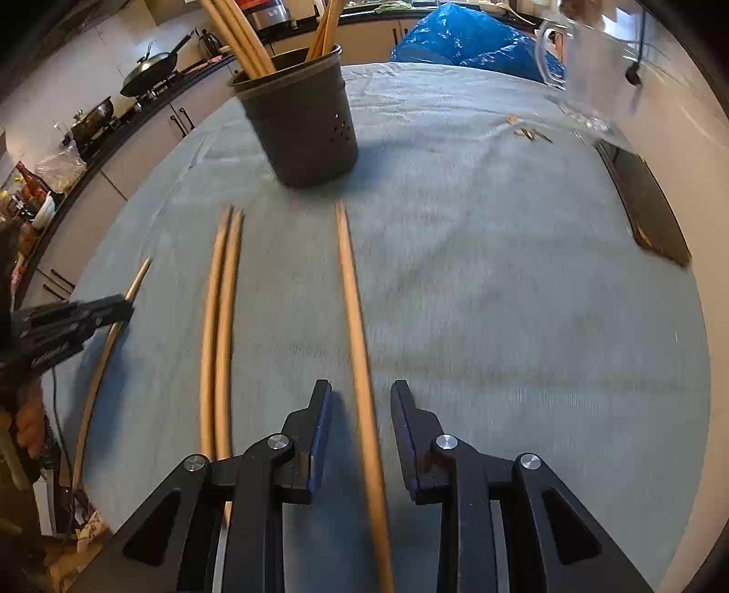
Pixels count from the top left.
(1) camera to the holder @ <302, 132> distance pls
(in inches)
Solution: 6.2 in
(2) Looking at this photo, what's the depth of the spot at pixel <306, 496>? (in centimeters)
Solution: 6.5 cm
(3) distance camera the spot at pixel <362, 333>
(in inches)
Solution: 5.6 in
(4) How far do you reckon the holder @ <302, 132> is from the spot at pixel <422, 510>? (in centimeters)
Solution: 22.8 cm
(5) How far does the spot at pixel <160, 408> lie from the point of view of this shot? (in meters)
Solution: 0.143 m
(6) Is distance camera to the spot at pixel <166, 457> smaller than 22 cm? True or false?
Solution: True
